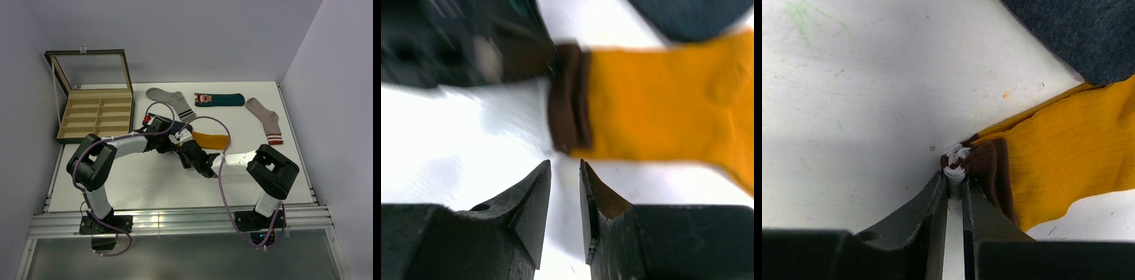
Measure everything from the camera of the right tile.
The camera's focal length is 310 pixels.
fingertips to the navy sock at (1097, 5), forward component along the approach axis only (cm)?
That'd be 6.1 centimeters.

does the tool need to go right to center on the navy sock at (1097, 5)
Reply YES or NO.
YES

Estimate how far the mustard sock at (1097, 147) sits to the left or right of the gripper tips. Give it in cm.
Probably 8.4 centimeters right.

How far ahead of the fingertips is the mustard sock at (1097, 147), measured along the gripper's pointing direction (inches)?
Around 1.5 inches forward.

